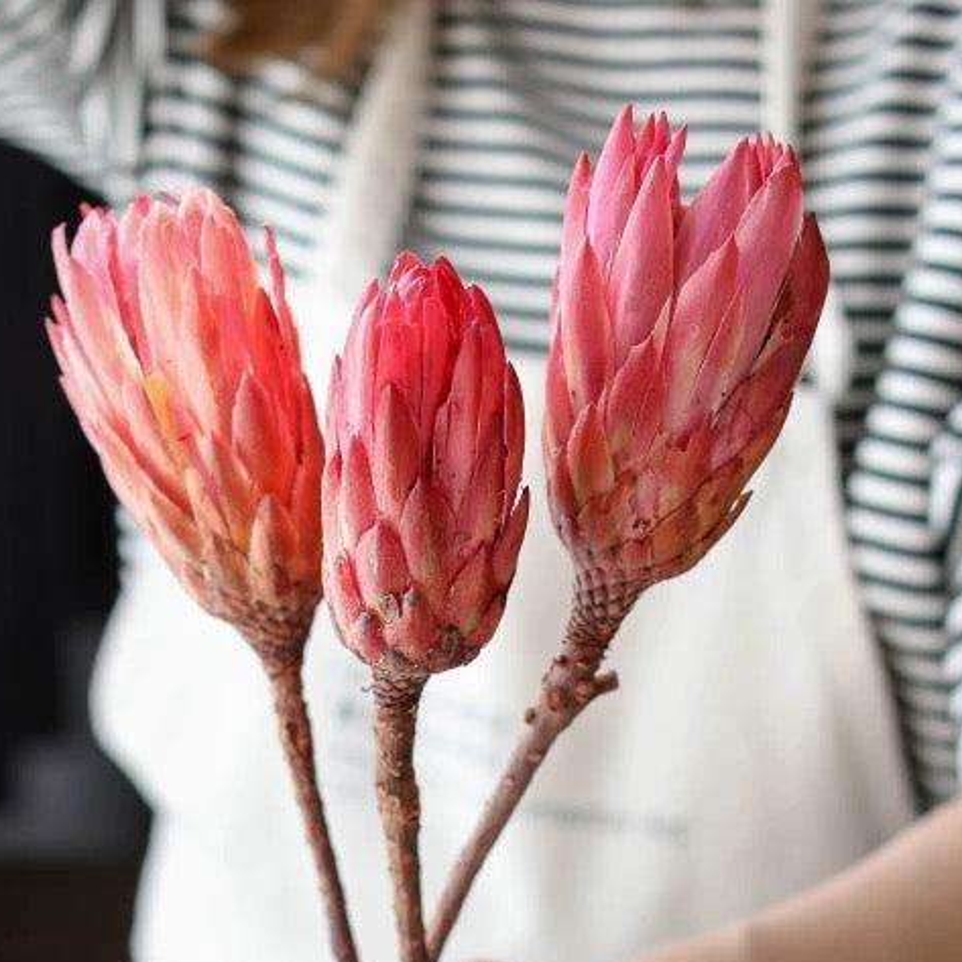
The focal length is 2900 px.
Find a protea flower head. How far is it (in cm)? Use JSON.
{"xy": [670, 348], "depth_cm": 73.9}
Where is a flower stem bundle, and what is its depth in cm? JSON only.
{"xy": [444, 485], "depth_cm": 74.0}
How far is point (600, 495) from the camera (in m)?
0.757
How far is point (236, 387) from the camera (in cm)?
75.8
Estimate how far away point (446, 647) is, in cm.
76.1
